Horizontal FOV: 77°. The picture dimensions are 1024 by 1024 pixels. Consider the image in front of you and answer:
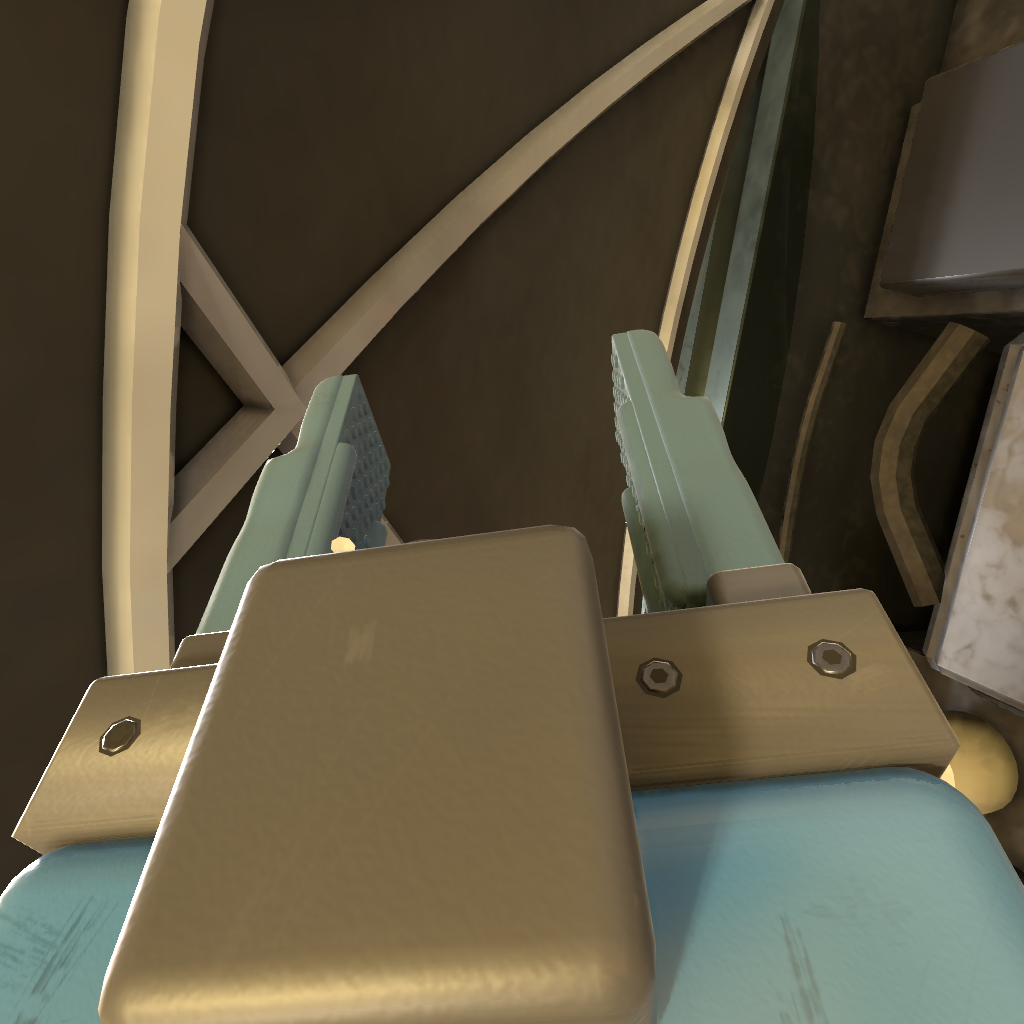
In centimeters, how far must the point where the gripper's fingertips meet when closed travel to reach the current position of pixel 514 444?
46.7

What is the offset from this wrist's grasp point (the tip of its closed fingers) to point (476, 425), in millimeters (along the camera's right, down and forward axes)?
(-26, -48, 398)

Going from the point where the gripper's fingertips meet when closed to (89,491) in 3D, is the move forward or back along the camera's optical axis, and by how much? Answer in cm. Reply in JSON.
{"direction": "forward", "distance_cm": 9.4}

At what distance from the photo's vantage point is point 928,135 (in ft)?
2.945

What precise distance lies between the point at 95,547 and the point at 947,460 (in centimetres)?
143.1

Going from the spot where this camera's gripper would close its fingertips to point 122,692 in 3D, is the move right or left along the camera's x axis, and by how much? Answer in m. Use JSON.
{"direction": "left", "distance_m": 0.043}

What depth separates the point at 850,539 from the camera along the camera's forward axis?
1203mm

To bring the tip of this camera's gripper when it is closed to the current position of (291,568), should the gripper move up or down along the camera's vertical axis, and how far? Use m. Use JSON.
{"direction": "down", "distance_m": 0.031}

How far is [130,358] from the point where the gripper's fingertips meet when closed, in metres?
0.168

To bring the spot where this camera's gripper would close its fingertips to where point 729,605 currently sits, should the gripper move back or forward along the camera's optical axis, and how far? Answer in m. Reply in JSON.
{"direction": "back", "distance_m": 0.082}

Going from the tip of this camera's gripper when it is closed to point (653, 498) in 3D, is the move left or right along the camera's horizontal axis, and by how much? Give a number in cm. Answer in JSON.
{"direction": "right", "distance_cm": 2.7}

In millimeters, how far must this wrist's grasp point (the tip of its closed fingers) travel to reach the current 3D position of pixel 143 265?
169

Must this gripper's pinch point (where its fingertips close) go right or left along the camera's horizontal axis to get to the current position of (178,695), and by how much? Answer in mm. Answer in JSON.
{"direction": "left", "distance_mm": 35}

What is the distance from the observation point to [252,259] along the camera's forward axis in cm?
30.6

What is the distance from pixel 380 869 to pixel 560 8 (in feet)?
2.076

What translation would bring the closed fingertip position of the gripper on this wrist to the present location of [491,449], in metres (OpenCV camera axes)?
(-0.014, -0.031, 0.429)

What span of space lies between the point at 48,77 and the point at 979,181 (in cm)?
101.9

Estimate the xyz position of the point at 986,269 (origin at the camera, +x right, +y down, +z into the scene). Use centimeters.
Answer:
(60.2, -30.8, 81.9)

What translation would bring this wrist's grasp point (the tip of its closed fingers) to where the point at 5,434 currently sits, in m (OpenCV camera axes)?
(-0.166, 0.000, 0.061)

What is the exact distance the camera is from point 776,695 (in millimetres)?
65
